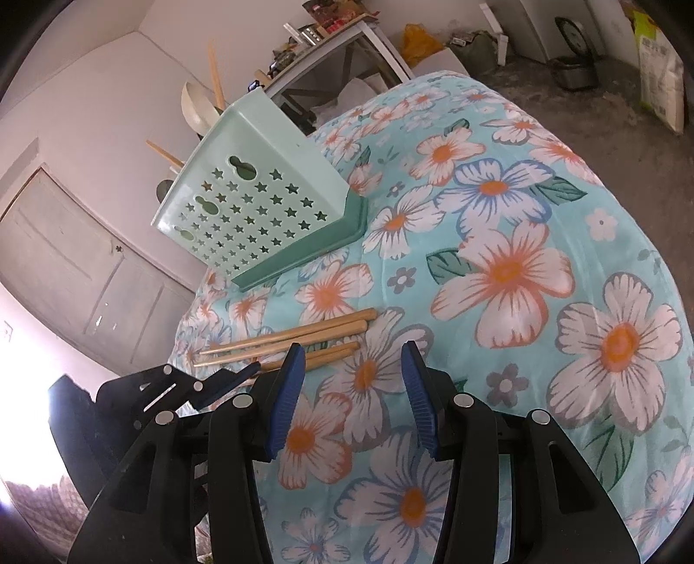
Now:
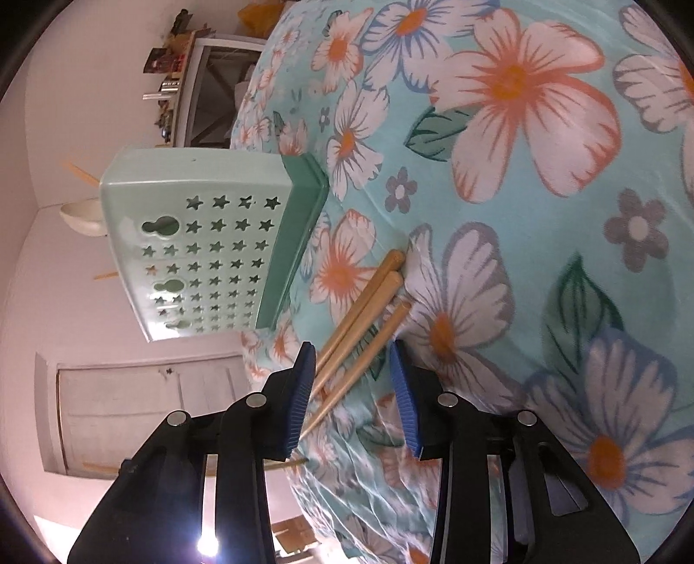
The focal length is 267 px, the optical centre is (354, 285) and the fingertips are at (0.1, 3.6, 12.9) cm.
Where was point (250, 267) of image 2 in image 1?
[269, 240]
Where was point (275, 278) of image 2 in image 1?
[276, 260]
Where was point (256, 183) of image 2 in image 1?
[323, 196]
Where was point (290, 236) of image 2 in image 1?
[311, 244]
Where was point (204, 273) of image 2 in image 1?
[236, 218]
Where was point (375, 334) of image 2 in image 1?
[323, 349]
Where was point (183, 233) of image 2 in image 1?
[251, 184]
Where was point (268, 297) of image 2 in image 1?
[260, 268]
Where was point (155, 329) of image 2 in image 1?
[165, 221]
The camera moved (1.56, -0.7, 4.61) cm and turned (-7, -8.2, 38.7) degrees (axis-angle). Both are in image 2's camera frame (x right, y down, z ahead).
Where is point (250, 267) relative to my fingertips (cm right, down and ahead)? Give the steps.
Same point in image 1: (269, 240)
Lens distortion: small
Without the rotation = (269, 240) rotated by (7, 8.2, -38.7) degrees = (286, 261)
Shift in x = 286 - 250 = 36 px
Pixels from centre = 286 - 354 = -68 px
Depth = (focal length * move right - pixels from centre * move ahead) / shift = (267 * 1.56 - (-68) * 4.61) / 36 = (416.52 - (-313.48)) / 36 = 730 / 36 = 20.3 cm
Right of the camera: about -8.4 cm
Down from the camera: about -1.4 cm
Offset = (right, down, depth) - fingertips = (-8.4, -1.4, 20.3) - (0.1, 3.6, 12.9) = (-8.5, -5.0, 7.4) cm
Between the fingers? no
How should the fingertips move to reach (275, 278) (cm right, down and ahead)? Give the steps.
Same point in image 1: (276, 260)
Lens distortion: small
Without the rotation = (276, 260) rotated by (7, 8.2, -38.7) degrees = (304, 271)
Shift in x = 304 - 275 = 29 px
Pixels from centre = 304 - 354 = -50 px
Depth = (focal length * move right - pixels from centre * move ahead) / shift = (267 * 1.56 - (-50) * 4.61) / 29 = (416.52 - (-230.5)) / 29 = 647.02 / 29 = 22.3 cm
Right of the camera: about -6.8 cm
Down from the camera: about -0.6 cm
Offset = (right, down, depth) - fingertips = (-6.8, -0.6, 22.3) - (0.1, 3.6, 12.9) = (-6.9, -4.2, 9.4) cm
Between the fingers? no
